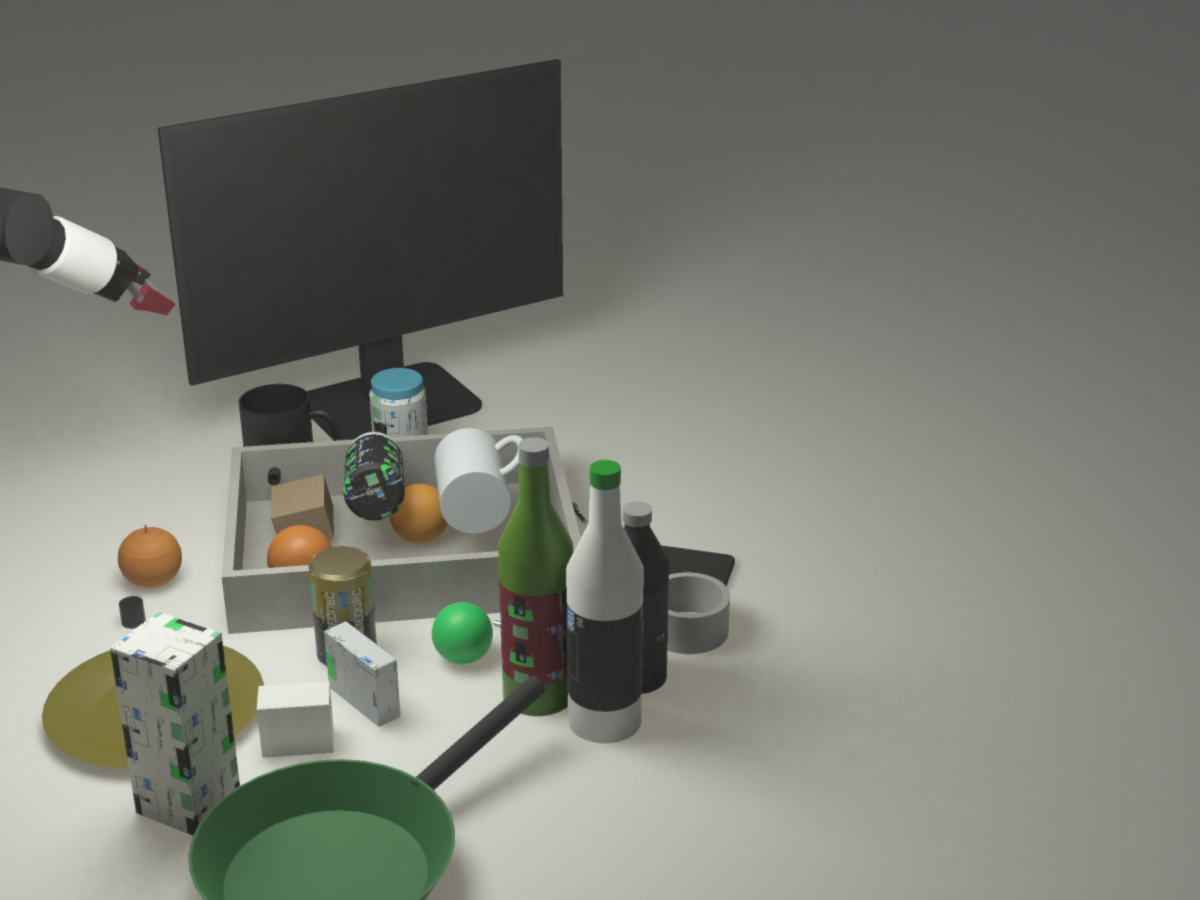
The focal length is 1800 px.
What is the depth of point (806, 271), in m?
2.909
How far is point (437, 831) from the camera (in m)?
1.672
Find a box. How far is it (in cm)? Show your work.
Pixel: (303, 505)
Edge pixels: (271, 506), (332, 506)
Apparent size = 332 - 271 = 61 px
Real size ≈ 7.5 cm
Depth = focal length * real size / apparent size = 1800 * 7.5 / 61 = 221.3 cm
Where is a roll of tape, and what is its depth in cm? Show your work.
Pixel: (702, 624)
Edge pixels: (668, 613), (728, 613)
Apparent size = 728 - 668 = 60 px
Real size ≈ 6.6 cm
Depth = focal length * real size / apparent size = 1800 * 6.6 / 60 = 198.0 cm
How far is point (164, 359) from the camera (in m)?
2.621
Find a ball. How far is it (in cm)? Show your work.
Pixel: (462, 633)
Edge pixels: (431, 633), (492, 633)
Apparent size = 492 - 431 = 61 px
Real size ≈ 6.5 cm
Depth = focal length * real size / apparent size = 1800 * 6.5 / 61 = 191.8 cm
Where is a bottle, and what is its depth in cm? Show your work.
Pixel: (604, 619)
Edge pixels: (567, 601), (642, 601)
Apparent size = 642 - 567 = 75 px
Real size ≈ 7.4 cm
Depth = focal length * real size / apparent size = 1800 * 7.4 / 75 = 177.6 cm
